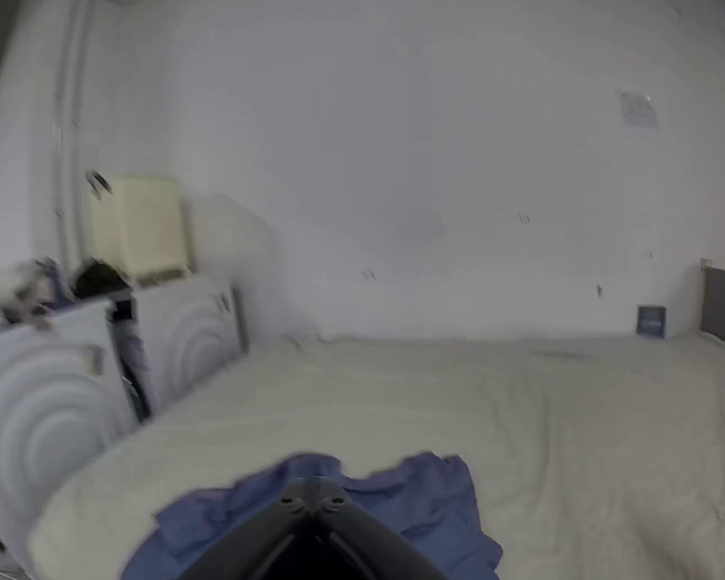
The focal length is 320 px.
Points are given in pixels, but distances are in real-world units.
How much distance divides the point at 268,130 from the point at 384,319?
99.4cm

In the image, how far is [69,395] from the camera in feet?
1.75

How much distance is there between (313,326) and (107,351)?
88.2 cm

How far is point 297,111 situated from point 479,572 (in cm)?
158.4

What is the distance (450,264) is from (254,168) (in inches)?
37.54

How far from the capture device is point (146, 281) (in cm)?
110.9

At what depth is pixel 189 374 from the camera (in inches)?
39.40

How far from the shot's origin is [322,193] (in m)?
1.33

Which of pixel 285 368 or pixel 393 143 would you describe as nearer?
pixel 285 368

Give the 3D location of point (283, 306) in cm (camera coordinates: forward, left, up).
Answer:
(143.9, 36.0, -7.0)

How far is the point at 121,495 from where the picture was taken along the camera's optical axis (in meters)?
0.38

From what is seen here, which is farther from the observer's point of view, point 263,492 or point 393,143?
point 393,143

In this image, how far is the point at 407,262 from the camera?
4.244 ft

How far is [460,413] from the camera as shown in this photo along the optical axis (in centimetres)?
65.4

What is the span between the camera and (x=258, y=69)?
1.29 m

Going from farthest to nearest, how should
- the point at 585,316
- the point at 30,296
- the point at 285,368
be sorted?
the point at 585,316 > the point at 285,368 > the point at 30,296

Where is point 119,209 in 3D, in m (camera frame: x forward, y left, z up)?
(0.987, 0.918, 0.355)

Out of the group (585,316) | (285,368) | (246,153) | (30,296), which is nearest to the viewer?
(30,296)

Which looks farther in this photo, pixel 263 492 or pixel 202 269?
pixel 202 269

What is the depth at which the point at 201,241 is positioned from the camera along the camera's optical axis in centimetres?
149.3

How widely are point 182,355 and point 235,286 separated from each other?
56.4 cm

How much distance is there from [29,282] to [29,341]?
0.546 ft

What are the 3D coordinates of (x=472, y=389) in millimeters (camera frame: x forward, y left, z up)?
(764, -285, -239)
